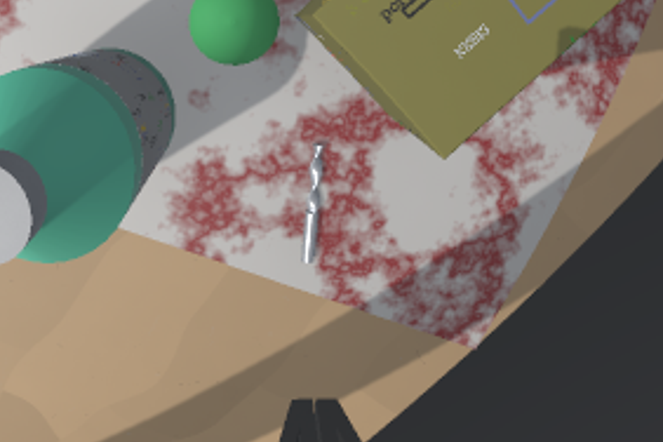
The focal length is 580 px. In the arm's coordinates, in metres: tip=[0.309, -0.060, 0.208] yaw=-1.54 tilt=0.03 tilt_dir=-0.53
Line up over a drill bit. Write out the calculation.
Drill bit: at (311, 208)
Going straight down, the gripper lands at: (280, 180)
Offset right in the image ≈ 0.016 m
Offset up in the image ≈ -0.012 m
Image right, in the arm's axes = (cos(yaw), sin(yaw)) = (cos(-1.54), sin(-1.54)) = (0.031, -1.000)
Image up, in the arm's axes = (-sin(yaw), cos(yaw)) = (1.000, 0.031)
Move = offset right × image right + offset up × image up = 0.016 × (0.031, -1.000) + (-0.012) × (1.000, 0.031) = (-0.012, -0.016) m
Goal = tip + move = (0.309, -0.060) + (-0.012, -0.016) = (0.297, -0.076) m
Distance to move = √((-0.012)² + (-0.016)²) = 0.02000 m
Lined up already (within 0.02 m)? 0.02000 ≥ 0.02, so no
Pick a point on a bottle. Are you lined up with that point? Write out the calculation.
Bottle: at (52, 156)
Going straight down, the gripper lands at: (280, 180)
Offset right in the image ≈ -0.071 m
Offset up in the image ≈ 0.046 m
Image right, in the arm's axes = (cos(yaw), sin(yaw)) = (cos(-1.54), sin(-1.54)) = (0.031, -1.000)
Image up, in the arm's axes = (-sin(yaw), cos(yaw)) = (1.000, 0.031)
Move = offset right × image right + offset up × image up = -0.071 × (0.031, -1.000) + 0.046 × (1.000, 0.031) = (0.044, 0.072) m
Goal = tip + move = (0.309, -0.060) + (0.044, 0.072) = (0.353, 0.012) m
Distance to move = √(0.044² + 0.072²) = 0.084 m
Lined up (within 0.02 m)? 0.084 ≥ 0.02, so no
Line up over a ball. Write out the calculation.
Ball: at (233, 22)
Going straight down, the gripper lands at: (280, 180)
Offset right in the image ≈ -0.021 m
Offset up in the image ≈ 0.081 m
Image right, in the arm's axes = (cos(yaw), sin(yaw)) = (cos(-1.54), sin(-1.54)) = (0.031, -1.000)
Image up, in the arm's axes = (-sin(yaw), cos(yaw)) = (1.000, 0.031)
Move = offset right × image right + offset up × image up = -0.021 × (0.031, -1.000) + 0.081 × (1.000, 0.031) = (0.080, 0.024) m
Goal = tip + move = (0.309, -0.060) + (0.080, 0.024) = (0.389, -0.036) m
Distance to move = √(0.080² + 0.024²) = 0.084 m
Lined up already (within 0.02 m)? 0.084 ≥ 0.02, so no
